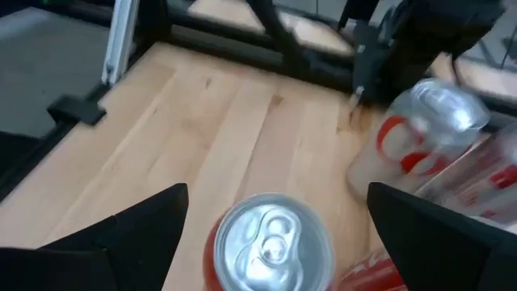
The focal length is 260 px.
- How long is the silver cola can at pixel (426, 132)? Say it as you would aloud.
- One hundred twenty-seven millimetres
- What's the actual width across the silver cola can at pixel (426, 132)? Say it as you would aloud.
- Sixty millimetres
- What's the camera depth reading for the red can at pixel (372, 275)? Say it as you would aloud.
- One hundred sixty-seven millimetres
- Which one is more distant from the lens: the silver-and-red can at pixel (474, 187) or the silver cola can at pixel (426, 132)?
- The silver-and-red can
